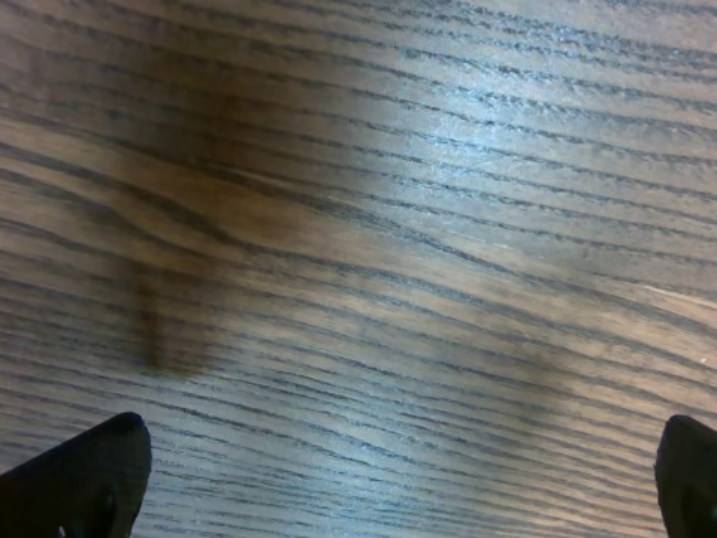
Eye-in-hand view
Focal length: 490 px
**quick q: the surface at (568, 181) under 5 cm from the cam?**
No.

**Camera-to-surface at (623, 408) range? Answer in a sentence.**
The camera sees the surface at (623, 408) at a depth of 12.3 cm.

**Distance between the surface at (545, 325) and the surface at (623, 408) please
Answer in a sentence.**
From the surface at (545, 325) to the surface at (623, 408) it is 3.5 cm.

